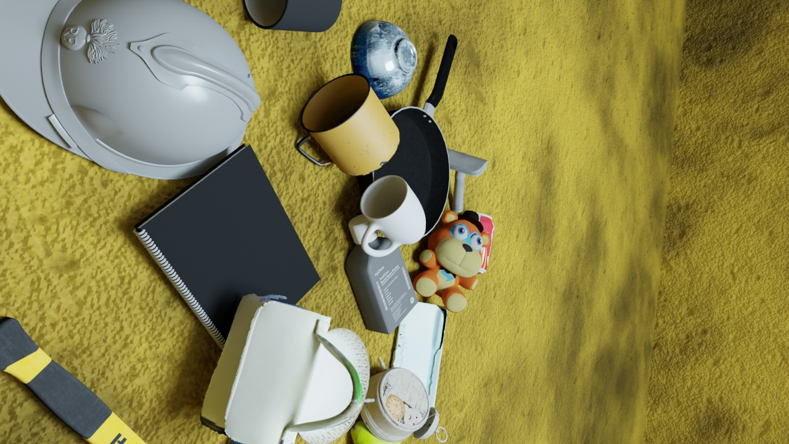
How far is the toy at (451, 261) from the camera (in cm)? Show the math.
Opposite edges: (470, 210), (426, 297)
True size ≈ 16.5 cm
Size in the image = √((470 − 426)² + (297 − 210)²) = 97 px
Focal length ≈ 570 px
Depth = focal length × true size ÷ size in the image = 570 × 16.5 ÷ 97 = 97.0 cm
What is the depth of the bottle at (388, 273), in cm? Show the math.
Opposite edges: (356, 216), (395, 328)
True size ≈ 17.5 cm
Size in the image = √((395 − 356)² + (328 − 216)²) = 119 px
Depth = focal length × true size ÷ size in the image = 570 × 17.5 ÷ 119 = 83.8 cm
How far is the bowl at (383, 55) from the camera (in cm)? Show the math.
Opposite edges: (383, 20), (383, 99)
True size ≈ 11.4 cm
Size in the image = 99 − 20 = 79 px
Depth = focal length × true size ÷ size in the image = 570 × 11.4 ÷ 79 = 82.3 cm
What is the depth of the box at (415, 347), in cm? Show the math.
Opposite edges: (443, 308), (429, 406)
True size ≈ 16.5 cm
Size in the image = √((443 − 429)² + (406 − 308)²) = 99 px
Depth = focal length × true size ÷ size in the image = 570 × 16.5 ÷ 99 = 95.0 cm
